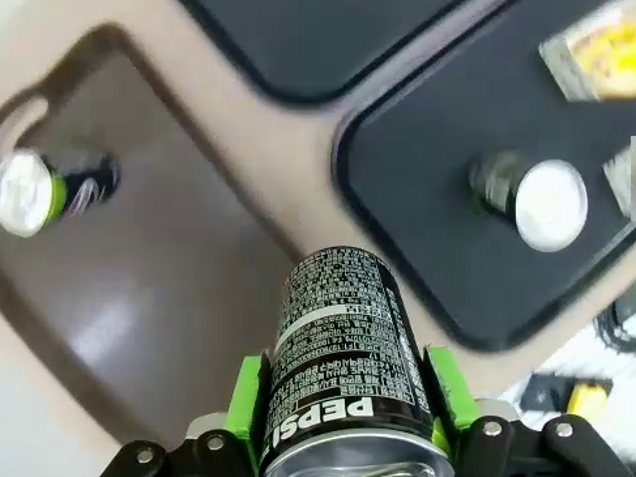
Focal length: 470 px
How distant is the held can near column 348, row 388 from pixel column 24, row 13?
44.1 centimeters.
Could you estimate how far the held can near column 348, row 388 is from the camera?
10.4 centimeters.
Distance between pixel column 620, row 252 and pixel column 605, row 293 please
4.6 centimeters.
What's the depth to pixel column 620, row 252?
39.7 centimeters.
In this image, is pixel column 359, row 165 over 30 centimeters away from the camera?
Yes.
